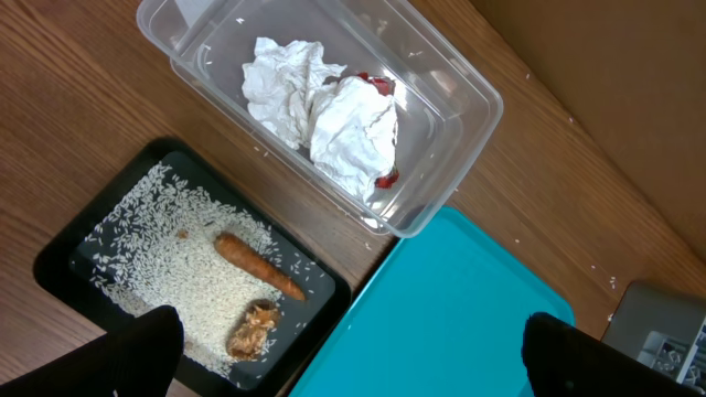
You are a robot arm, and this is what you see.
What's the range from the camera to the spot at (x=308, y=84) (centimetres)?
39.2 centimetres, roughly.
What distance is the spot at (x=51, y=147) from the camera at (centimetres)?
The camera is 36.1 centimetres from the spot at (x=51, y=147).
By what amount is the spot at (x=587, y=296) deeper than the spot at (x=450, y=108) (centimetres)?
Around 8.8 centimetres, I think.
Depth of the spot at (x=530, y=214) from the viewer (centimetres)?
It's 50.8 centimetres away.
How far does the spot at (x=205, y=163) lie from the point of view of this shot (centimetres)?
Roughly 39.8 centimetres from the viewpoint.
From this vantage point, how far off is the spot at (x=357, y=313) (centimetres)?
Roughly 44.4 centimetres.
